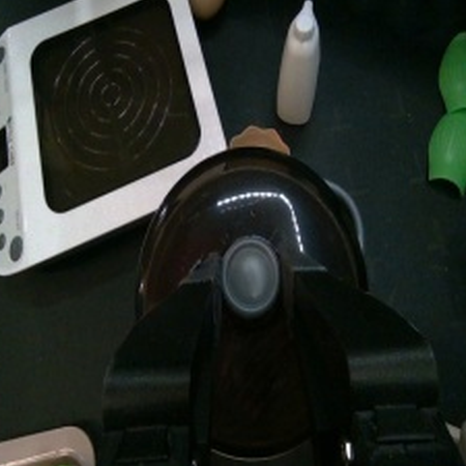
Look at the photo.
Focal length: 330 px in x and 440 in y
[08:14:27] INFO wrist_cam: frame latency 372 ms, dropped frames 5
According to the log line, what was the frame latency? 372 ms
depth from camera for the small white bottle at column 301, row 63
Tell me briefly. It's 20.5 centimeters away.
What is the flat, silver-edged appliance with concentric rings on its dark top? An electric cooktop
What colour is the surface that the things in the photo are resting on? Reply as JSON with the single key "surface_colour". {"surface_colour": "black"}
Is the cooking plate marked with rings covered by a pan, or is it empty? It is empty
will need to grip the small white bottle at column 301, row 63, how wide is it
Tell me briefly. Somewhere near 2.3 centimeters.
